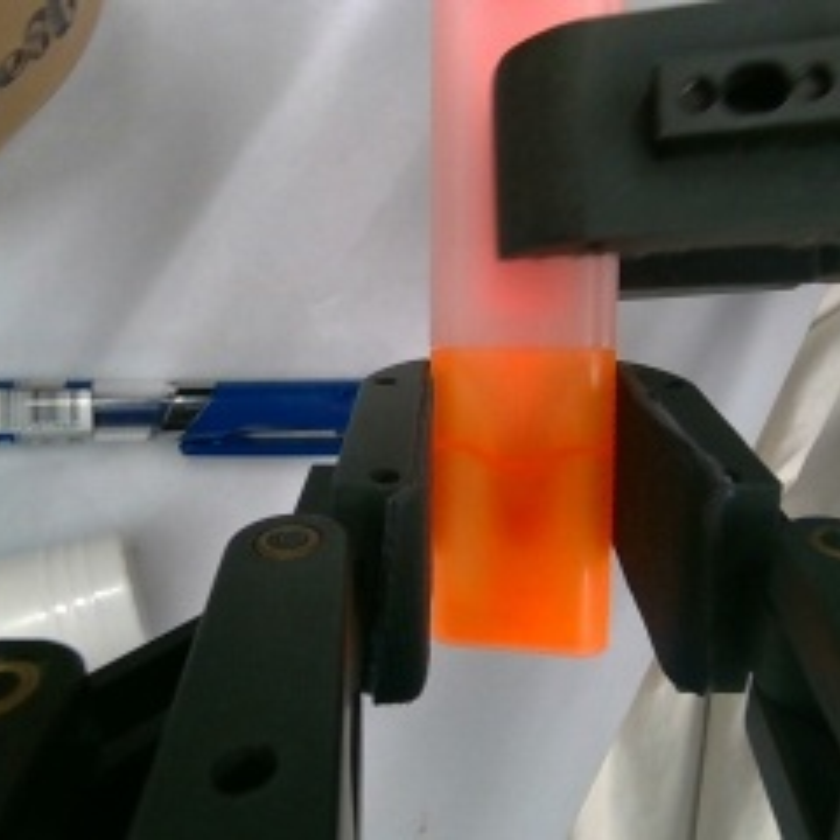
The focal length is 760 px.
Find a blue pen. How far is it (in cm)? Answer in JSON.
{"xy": [229, 418], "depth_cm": 14.6}
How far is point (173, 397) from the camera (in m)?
0.14
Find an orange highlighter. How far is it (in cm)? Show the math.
Pixel: (523, 309)
Opposite edges: (432, 327), (614, 327)
Size in pixels = 614 - 432 = 182 px
Actual size ≈ 2.2 cm
Distance = focal length · actual size / size in pixels = 760 · 2.2 / 182 = 9.2 cm
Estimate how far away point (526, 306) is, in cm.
9.0
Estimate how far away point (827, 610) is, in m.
0.06
